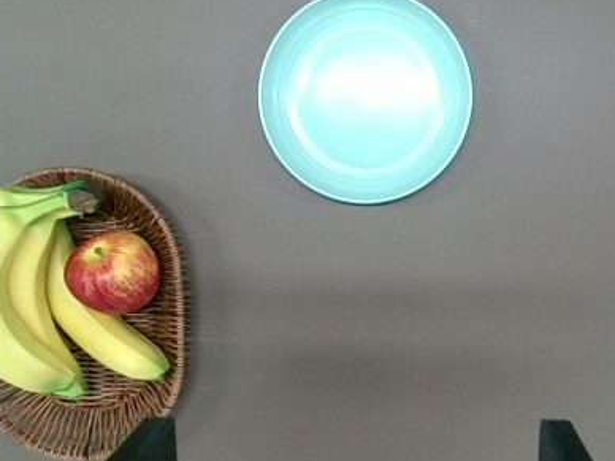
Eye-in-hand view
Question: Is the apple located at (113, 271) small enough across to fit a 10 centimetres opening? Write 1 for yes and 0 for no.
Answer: 1

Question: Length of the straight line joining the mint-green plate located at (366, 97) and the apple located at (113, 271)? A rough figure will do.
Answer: Around 27 centimetres

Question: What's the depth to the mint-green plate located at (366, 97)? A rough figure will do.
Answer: Around 58 centimetres

